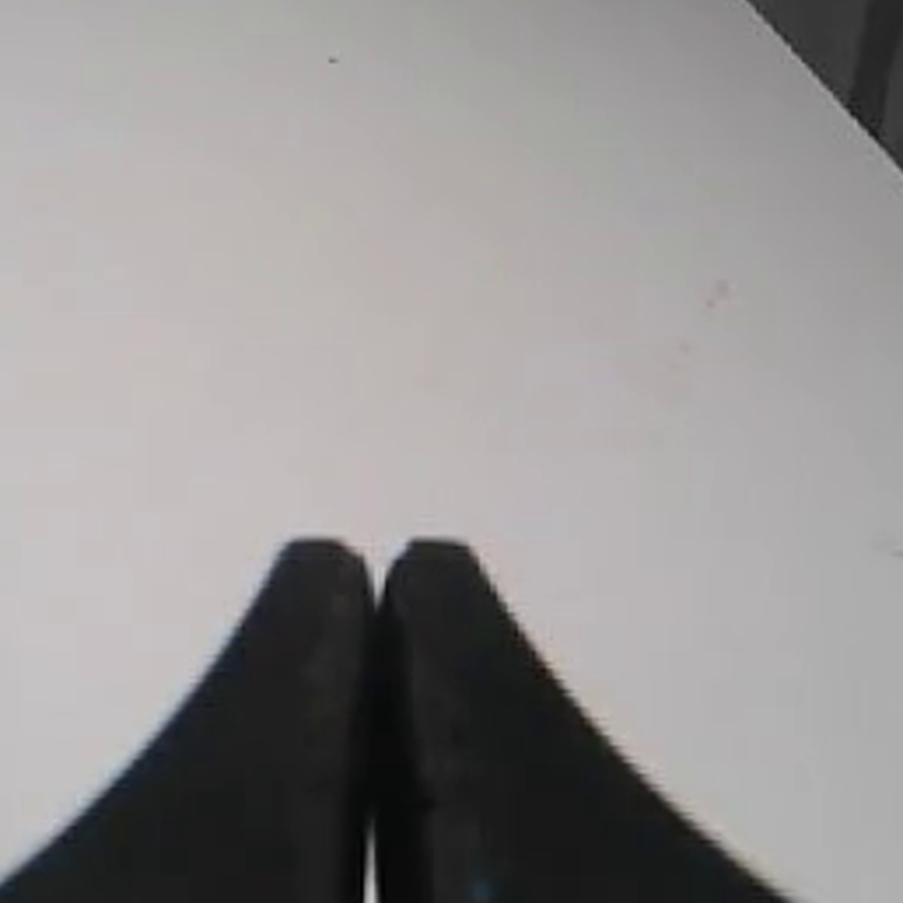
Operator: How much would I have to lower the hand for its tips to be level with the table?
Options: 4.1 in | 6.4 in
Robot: 6.4 in
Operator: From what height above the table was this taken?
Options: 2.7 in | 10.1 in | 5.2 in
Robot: 10.1 in
